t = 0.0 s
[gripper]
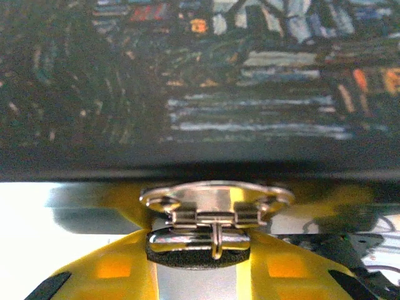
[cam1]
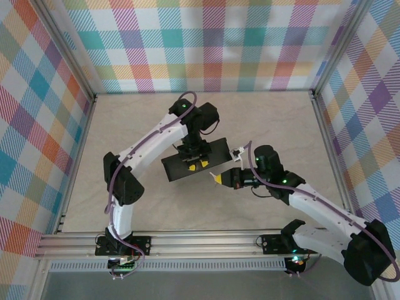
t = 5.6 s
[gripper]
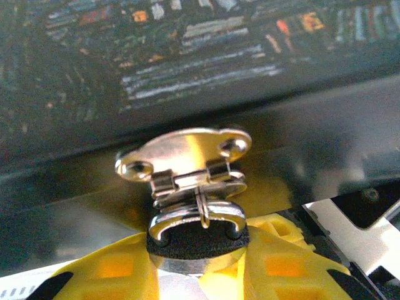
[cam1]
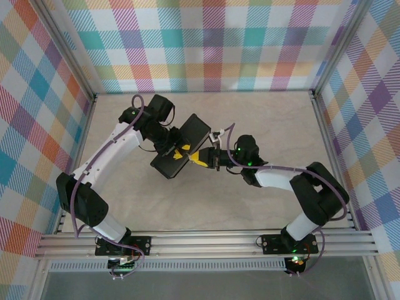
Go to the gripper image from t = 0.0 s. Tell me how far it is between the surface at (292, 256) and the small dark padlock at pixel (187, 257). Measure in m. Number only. 0.031
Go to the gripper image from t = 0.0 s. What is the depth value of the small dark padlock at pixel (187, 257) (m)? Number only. 0.077
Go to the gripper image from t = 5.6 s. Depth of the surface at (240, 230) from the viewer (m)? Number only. 0.076
